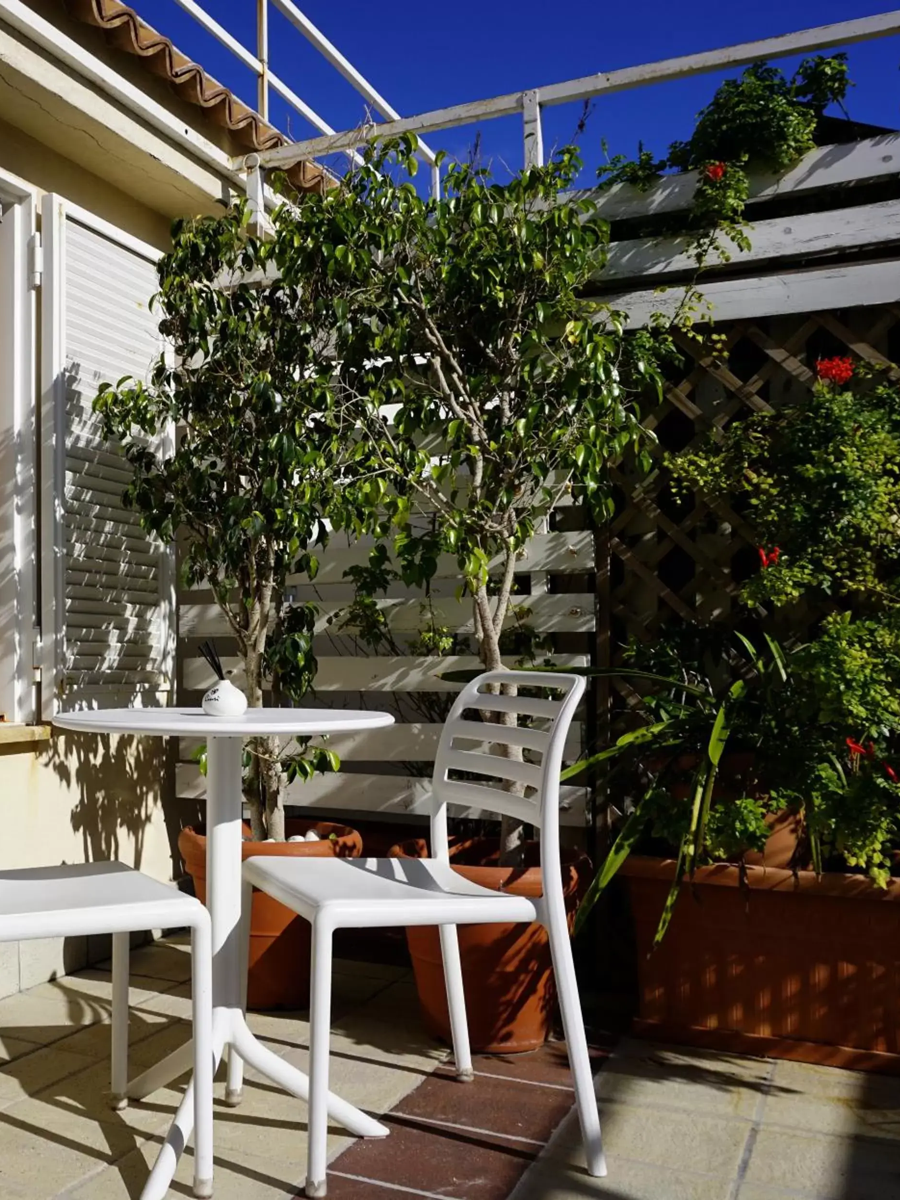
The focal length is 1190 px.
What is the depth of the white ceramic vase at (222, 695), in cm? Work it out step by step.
Opposite edges: (202, 700), (247, 700)
Real span: about 10.1 cm
Apparent span = 247 - 202 = 45 px
Distance = focal length * real span / apparent span = 1190 * 10.1 / 45 = 267.1 cm
